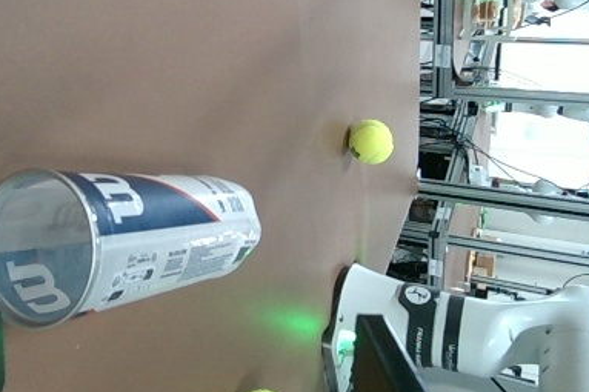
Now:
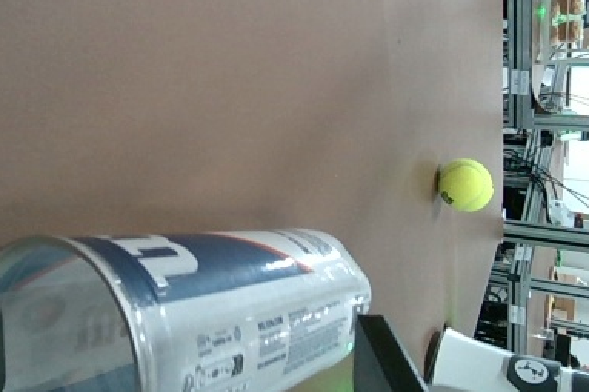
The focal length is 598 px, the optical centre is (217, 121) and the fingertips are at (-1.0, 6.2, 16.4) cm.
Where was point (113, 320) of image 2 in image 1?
[75, 220]
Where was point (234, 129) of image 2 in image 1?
[167, 90]
